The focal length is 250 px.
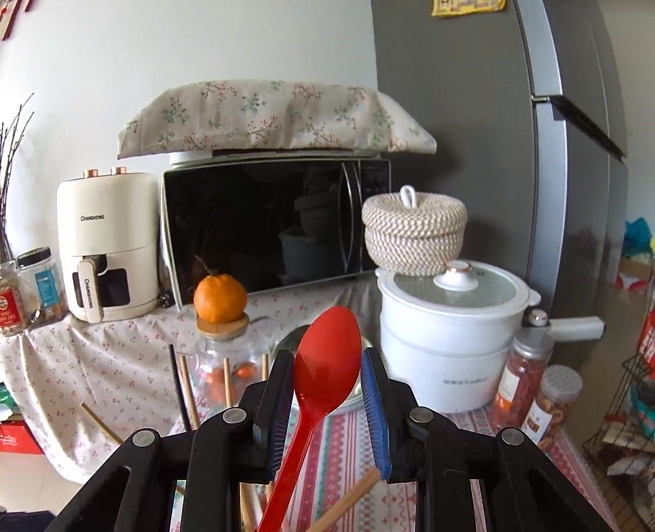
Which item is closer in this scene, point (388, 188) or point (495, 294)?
point (495, 294)

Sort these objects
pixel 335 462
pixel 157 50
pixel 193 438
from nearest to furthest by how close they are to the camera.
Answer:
pixel 193 438 → pixel 335 462 → pixel 157 50

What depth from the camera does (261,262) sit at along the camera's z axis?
0.57 metres

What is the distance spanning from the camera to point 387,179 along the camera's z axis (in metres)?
0.62

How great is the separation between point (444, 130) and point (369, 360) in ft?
2.43

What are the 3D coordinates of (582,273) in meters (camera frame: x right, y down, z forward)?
(0.651, -0.003, 0.574)

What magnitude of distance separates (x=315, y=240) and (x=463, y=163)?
0.41 m

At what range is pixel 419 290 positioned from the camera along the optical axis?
1.347 ft

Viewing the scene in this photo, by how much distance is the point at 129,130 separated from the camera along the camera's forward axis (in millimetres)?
344

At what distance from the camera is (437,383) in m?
0.38

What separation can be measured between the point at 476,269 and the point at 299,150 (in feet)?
1.27

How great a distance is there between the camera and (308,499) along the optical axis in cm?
28.2

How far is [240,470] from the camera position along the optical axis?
65 millimetres

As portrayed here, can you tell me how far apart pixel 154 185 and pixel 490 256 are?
0.76 metres

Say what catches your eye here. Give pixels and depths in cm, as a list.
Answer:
- red spoon (326, 370): 11.6 cm

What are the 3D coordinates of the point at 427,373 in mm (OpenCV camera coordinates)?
(133, 134, 380)

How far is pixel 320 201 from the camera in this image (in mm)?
585

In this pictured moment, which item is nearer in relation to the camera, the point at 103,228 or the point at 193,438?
the point at 193,438
